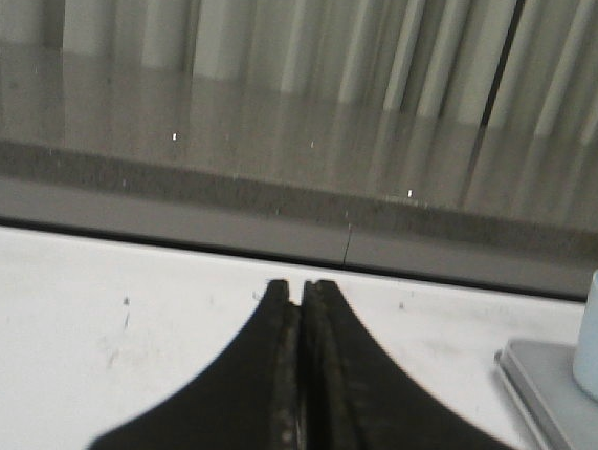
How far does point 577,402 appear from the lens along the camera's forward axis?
39.4 cm

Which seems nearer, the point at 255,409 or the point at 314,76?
the point at 255,409

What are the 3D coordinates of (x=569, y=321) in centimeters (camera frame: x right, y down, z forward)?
(30.7, 10.9, 59.0)

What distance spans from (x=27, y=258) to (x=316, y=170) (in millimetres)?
329

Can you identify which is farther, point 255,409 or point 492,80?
point 492,80

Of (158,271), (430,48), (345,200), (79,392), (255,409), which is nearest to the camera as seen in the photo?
(255,409)

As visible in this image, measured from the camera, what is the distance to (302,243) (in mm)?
603

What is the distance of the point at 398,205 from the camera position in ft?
1.911

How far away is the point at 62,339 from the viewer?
41.8 cm

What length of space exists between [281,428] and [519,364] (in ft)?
1.363

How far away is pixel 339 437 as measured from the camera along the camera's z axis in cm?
6.8

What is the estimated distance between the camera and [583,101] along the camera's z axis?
119.2 centimetres

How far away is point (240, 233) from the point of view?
59.5cm

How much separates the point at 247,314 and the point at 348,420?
43.5cm

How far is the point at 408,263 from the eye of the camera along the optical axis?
0.618 m

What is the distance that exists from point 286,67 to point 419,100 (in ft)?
1.048

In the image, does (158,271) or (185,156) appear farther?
(185,156)

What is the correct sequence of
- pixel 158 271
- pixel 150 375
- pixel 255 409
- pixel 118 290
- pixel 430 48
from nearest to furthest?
1. pixel 255 409
2. pixel 150 375
3. pixel 118 290
4. pixel 158 271
5. pixel 430 48

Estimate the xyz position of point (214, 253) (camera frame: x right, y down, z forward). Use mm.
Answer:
(-99, 33, 605)

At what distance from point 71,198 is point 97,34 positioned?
65.1cm

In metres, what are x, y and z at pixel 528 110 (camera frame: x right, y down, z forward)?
(0.539, -0.269, 1.195)

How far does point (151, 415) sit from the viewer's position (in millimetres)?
65

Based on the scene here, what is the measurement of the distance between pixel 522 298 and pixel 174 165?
1.436 feet
